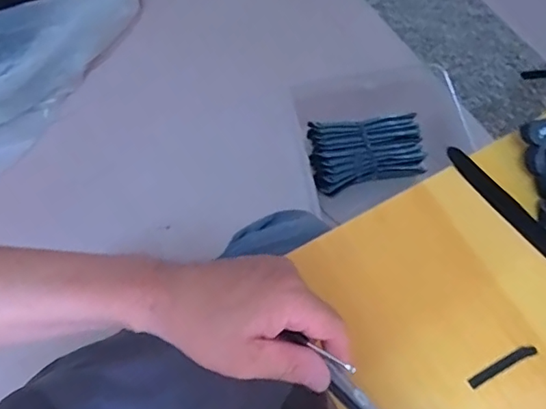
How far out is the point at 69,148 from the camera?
1051mm

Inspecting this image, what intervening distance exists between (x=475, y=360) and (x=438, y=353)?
2.9 centimetres

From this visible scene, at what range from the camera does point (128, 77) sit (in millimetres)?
1079

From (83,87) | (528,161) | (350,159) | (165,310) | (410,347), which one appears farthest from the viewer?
(83,87)

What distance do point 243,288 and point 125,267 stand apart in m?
0.076

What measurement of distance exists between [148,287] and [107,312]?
28 mm

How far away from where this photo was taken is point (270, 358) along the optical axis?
12.34 inches

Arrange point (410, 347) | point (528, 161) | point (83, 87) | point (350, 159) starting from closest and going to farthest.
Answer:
point (410, 347) < point (528, 161) < point (350, 159) < point (83, 87)

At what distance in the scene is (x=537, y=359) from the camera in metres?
0.397

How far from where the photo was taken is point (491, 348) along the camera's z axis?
0.395 meters

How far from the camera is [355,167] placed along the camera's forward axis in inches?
37.13

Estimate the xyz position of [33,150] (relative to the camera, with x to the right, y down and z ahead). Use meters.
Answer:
(-0.485, -0.110, 1.035)

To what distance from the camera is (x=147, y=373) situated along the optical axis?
0.422 meters

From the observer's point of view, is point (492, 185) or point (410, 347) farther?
point (492, 185)

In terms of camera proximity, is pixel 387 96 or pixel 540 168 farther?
pixel 387 96

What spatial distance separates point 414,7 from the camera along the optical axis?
46.65 inches

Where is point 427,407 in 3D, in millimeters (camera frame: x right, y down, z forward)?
(116, 152, 383)

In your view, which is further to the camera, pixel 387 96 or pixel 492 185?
pixel 387 96

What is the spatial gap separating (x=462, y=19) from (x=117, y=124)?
0.817 meters

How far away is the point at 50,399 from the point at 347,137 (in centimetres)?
69.2

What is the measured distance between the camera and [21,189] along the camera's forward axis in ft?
3.354

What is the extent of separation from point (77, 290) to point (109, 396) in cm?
15.2

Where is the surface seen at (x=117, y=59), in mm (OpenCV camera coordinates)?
(-331, -308, 1088)
